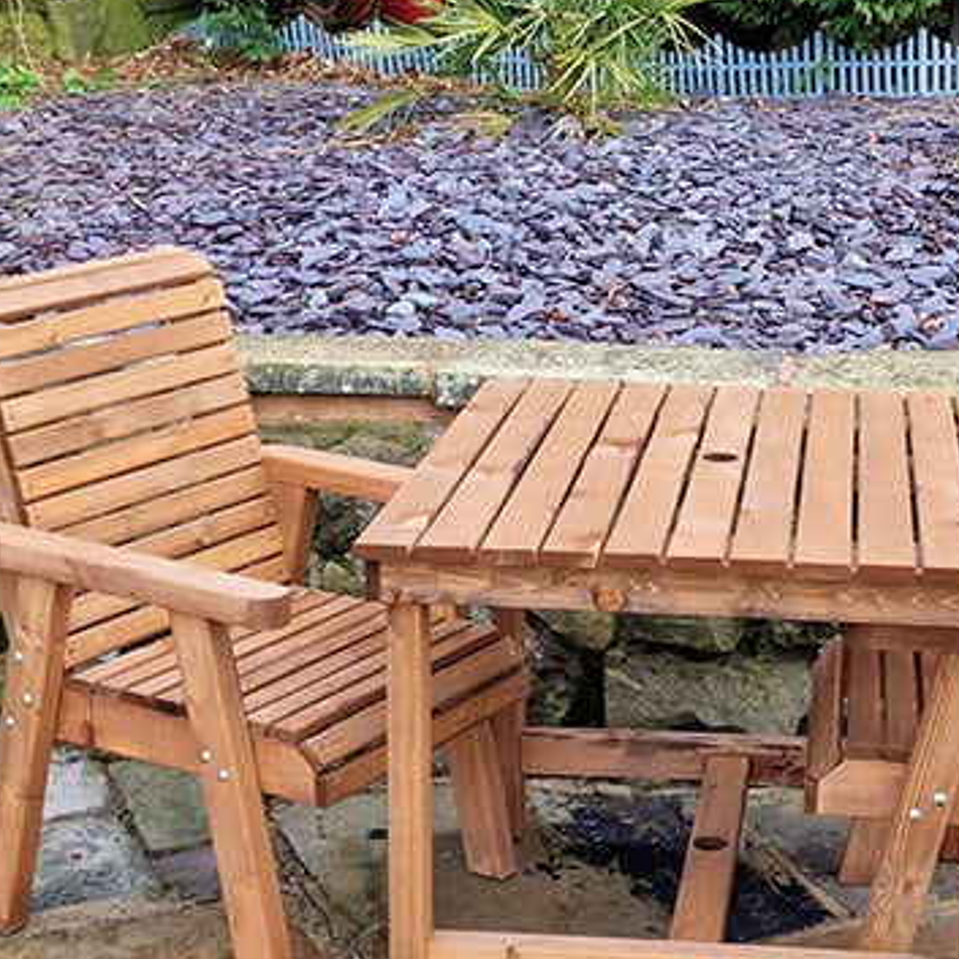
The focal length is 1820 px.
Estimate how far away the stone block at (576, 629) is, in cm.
326.6
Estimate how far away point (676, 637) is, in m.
3.227
